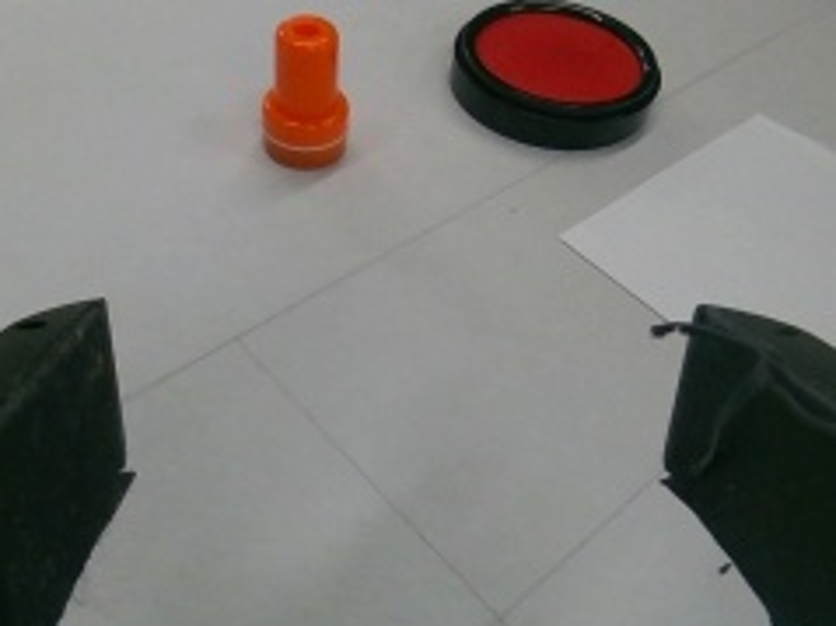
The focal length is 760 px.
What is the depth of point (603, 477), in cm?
17.5
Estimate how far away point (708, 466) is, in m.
0.098
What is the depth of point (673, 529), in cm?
16.8
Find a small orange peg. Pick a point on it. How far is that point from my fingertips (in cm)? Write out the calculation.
Where the fingertips would meet: pixel (380, 387), depth ≈ 10.8 cm
Small orange peg: pixel (306, 110), depth ≈ 21.8 cm
Forward = object depth − fingertip depth = 21.8 − 10.8 = 11.0 cm
Right of the fingertips ≈ -1.6 cm
Down from the fingertips ≈ -8.5 cm
Straight-line distance = √(forward² + right² + down²) = √(11.0² + (-1.6)² + (-8.5)²) = 14.0 cm
